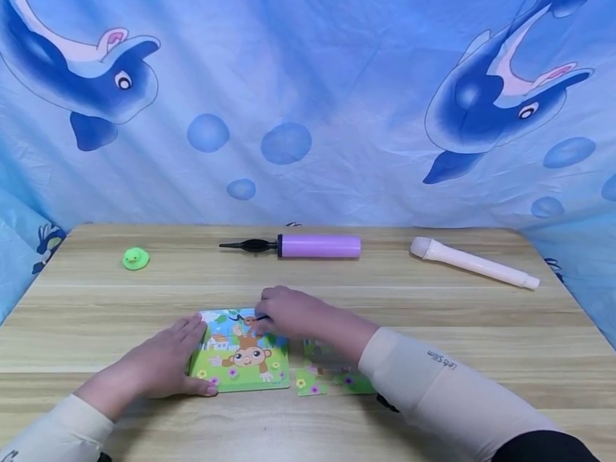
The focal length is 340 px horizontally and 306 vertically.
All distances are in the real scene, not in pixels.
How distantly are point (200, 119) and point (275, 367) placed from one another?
1.469 ft

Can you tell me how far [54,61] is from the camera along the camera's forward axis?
0.451m

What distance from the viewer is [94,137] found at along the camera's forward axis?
0.555m

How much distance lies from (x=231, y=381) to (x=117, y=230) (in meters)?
0.473

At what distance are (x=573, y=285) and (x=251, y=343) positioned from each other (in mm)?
615

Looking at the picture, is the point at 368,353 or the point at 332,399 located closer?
the point at 368,353

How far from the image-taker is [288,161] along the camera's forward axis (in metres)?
0.618

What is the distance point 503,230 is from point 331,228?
1.307 ft

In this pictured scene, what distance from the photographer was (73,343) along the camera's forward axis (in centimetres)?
51.1

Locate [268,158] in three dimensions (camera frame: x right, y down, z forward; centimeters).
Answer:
(-7.3, -14.6, 60.9)

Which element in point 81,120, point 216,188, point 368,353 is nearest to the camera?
point 368,353

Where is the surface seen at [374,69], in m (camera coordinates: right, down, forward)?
(0.088, -0.240, 0.454)

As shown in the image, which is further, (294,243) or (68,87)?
(294,243)

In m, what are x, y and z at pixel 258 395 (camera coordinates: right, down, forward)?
(-0.071, 0.262, 0.474)

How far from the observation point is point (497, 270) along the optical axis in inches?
25.80

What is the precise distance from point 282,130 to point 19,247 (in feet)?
1.696

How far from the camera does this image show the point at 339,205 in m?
0.718

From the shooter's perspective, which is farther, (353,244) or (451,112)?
(353,244)

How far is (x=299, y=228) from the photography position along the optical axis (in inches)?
30.17

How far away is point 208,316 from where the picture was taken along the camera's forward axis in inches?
22.09

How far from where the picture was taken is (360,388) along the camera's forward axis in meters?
0.489

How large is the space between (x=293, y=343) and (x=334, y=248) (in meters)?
0.222

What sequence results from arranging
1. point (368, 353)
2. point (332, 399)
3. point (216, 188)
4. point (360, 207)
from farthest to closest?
point (360, 207) > point (216, 188) > point (332, 399) > point (368, 353)
